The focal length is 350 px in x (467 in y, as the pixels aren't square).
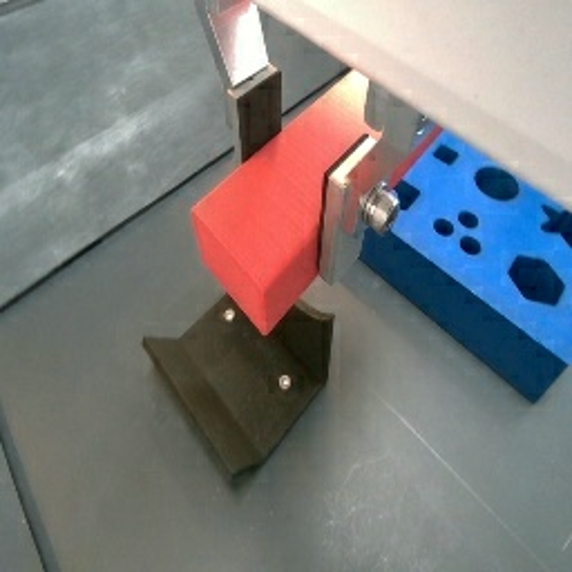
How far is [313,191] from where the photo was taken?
5.04 inches

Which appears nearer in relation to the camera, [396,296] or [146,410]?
[146,410]

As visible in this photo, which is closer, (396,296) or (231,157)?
(396,296)

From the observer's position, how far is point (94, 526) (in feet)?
0.847

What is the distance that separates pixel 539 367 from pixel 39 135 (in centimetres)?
51.1

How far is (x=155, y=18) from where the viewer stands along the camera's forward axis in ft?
1.446

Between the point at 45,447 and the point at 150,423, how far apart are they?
0.286 feet

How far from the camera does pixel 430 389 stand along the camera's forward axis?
0.302m

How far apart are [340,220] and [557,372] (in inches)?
10.03

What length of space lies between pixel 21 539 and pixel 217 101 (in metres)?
0.407

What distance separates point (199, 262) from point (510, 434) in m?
0.314

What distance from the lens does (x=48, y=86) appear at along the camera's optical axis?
1.262 feet

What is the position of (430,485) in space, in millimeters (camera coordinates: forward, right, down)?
(263, 115, 114)

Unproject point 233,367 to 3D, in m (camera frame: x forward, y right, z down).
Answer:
(0.311, -0.041, 0.055)

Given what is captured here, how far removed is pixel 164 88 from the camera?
44.0 cm

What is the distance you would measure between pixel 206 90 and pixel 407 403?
0.382 metres

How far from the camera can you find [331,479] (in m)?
0.269

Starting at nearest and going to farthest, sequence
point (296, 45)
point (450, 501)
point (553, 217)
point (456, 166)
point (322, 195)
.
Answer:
1. point (322, 195)
2. point (450, 501)
3. point (553, 217)
4. point (456, 166)
5. point (296, 45)

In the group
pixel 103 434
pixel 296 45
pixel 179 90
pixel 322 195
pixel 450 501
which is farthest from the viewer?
pixel 296 45

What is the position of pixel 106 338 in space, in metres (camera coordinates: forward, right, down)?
(0.340, -0.170, 0.039)

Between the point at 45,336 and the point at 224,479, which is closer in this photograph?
the point at 224,479

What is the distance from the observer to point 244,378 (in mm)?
305

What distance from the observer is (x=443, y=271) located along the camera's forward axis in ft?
0.991
